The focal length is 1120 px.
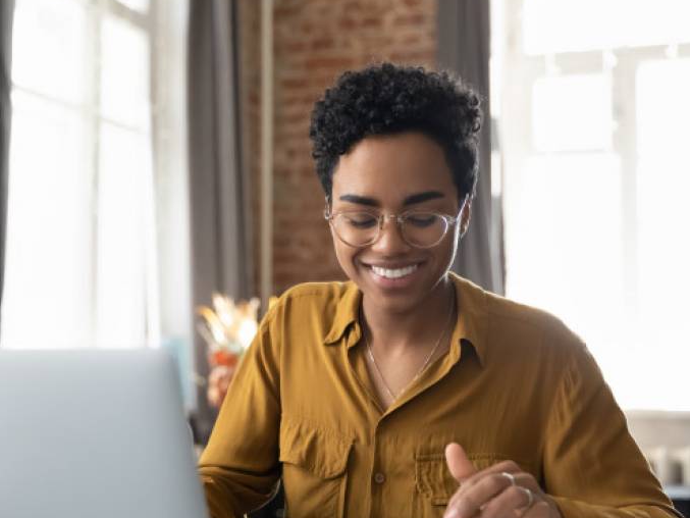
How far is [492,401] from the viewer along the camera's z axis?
1585 millimetres

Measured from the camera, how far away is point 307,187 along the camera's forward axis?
536cm

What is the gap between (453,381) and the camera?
1602 mm

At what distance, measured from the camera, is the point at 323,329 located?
5.65ft

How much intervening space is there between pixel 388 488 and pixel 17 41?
277 centimetres

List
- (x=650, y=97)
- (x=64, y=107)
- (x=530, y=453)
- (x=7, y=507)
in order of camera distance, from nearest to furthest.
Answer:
(x=7, y=507) → (x=530, y=453) → (x=64, y=107) → (x=650, y=97)

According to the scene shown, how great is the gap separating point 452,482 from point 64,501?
26.5 inches

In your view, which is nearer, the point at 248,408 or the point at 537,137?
the point at 248,408

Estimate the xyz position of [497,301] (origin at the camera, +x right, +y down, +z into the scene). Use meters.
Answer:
(0.23, 0.06, 1.69)

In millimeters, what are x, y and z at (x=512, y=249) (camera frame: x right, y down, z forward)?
(759, -44, 5088)

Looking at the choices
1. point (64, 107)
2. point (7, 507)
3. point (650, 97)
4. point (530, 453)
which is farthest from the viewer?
point (650, 97)

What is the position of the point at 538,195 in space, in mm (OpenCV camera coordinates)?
(873, -287, 5061)

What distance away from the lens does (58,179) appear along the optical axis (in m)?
4.06

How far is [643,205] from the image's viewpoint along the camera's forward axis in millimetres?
4921

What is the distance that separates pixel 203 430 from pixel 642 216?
211 centimetres

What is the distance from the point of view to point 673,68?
4911mm

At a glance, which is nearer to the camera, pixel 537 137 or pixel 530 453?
pixel 530 453

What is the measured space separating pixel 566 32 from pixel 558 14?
88 mm

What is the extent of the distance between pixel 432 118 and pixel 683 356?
3.49 m

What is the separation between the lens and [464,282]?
171cm

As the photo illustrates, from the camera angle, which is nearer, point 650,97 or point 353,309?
point 353,309

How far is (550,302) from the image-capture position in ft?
16.3

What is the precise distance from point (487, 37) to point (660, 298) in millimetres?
1356
